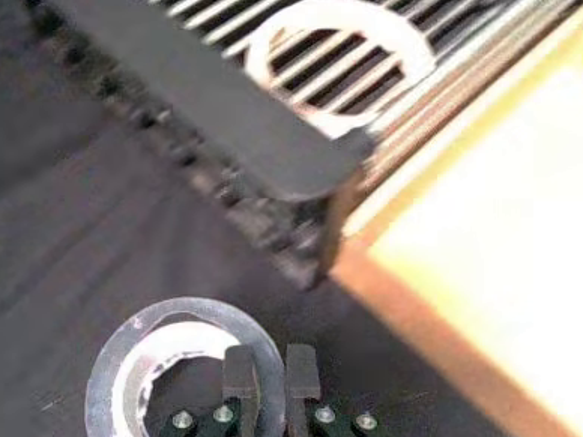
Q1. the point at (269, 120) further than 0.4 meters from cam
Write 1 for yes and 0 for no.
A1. 0

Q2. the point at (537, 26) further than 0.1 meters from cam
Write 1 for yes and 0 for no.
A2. 1

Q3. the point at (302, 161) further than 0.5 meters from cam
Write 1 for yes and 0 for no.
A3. 0

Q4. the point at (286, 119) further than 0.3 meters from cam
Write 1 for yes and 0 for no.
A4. 0

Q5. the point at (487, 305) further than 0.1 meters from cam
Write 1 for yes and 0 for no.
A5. 1

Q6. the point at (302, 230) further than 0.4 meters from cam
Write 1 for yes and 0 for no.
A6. 0

